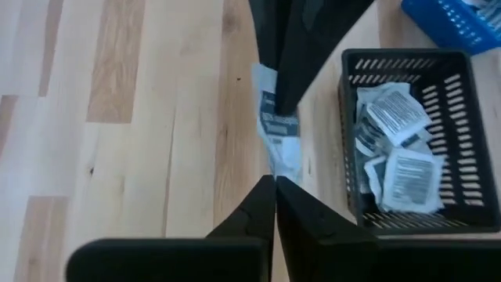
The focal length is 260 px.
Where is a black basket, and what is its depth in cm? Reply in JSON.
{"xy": [435, 70], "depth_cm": 23.7}
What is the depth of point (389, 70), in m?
0.239
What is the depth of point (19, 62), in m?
0.263
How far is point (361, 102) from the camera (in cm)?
25.7
